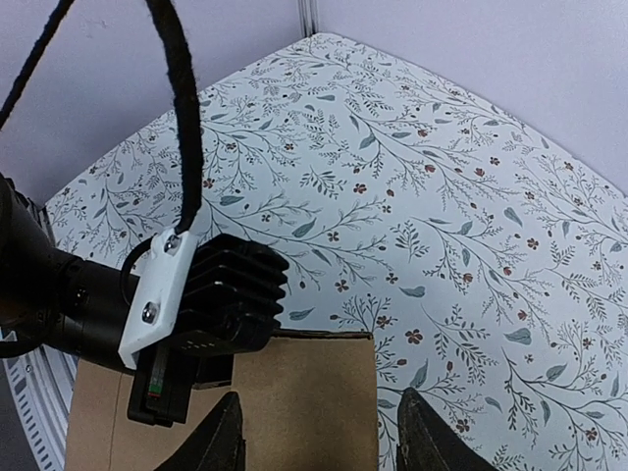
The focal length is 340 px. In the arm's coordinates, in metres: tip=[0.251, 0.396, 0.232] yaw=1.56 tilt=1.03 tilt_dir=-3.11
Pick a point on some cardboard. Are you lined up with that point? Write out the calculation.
Cardboard: pixel (306, 390)
Going straight down, the gripper lands at: (326, 412)
Error right in the picture ≈ -0.008 m
Error up in the picture ≈ 0.010 m
Picture right, in the arm's axes = (cos(yaw), sin(yaw)) = (cos(1.56), sin(1.56)) = (0.011, 1.000)
Picture up, in the arm's axes = (-sin(yaw), cos(yaw)) = (-1.000, 0.011)
Move = error right · picture right + error up · picture up = -0.008 · (0.011, 1.000) + 0.010 · (-1.000, 0.011) = (-0.010, -0.008) m
New position = tip + move = (0.251, 0.396) + (-0.010, -0.008) = (0.241, 0.388) m
Distance to move = √((-0.010)² + (-0.008)²) = 0.013 m
Lined up (within 0.02 m)? 0.013 < 0.02, so yes
